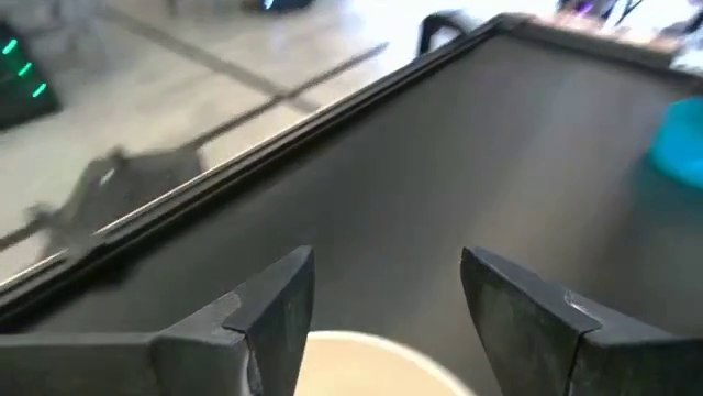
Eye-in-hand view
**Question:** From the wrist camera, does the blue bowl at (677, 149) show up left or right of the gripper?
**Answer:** Right.

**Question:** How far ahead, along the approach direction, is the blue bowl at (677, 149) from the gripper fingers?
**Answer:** 24.7 cm.

